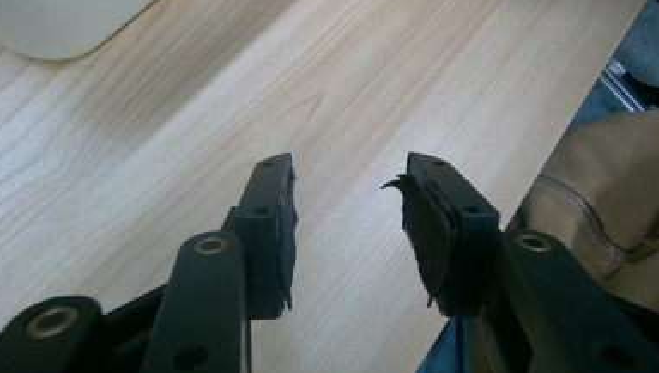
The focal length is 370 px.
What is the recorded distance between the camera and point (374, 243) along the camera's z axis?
0.186 metres

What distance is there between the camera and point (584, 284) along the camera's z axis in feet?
0.206

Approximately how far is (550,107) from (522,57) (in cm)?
3.5

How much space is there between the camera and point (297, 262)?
0.570 ft

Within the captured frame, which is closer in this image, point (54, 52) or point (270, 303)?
point (270, 303)

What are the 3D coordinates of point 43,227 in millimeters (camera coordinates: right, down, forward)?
(-116, 17, 148)

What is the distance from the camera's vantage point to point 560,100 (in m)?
0.236

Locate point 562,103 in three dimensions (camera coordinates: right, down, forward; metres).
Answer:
(0.147, -0.052, 0.237)

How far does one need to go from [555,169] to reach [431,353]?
149 millimetres

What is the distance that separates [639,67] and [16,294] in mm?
1553

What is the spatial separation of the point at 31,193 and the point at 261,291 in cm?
12.6

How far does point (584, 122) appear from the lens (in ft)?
0.912

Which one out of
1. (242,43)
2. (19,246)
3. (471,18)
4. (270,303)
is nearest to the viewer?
(270,303)

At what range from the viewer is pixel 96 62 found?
0.541ft

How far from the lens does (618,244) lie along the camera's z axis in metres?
0.240

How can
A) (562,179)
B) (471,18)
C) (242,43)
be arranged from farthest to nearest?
(562,179), (471,18), (242,43)

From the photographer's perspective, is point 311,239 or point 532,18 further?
point 532,18

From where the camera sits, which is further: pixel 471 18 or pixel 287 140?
pixel 471 18

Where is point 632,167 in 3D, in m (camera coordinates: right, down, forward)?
(0.204, -0.013, 0.252)

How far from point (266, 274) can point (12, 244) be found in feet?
0.418

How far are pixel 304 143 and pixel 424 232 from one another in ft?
0.331

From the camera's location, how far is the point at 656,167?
25.0 centimetres

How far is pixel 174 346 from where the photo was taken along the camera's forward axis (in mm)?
53
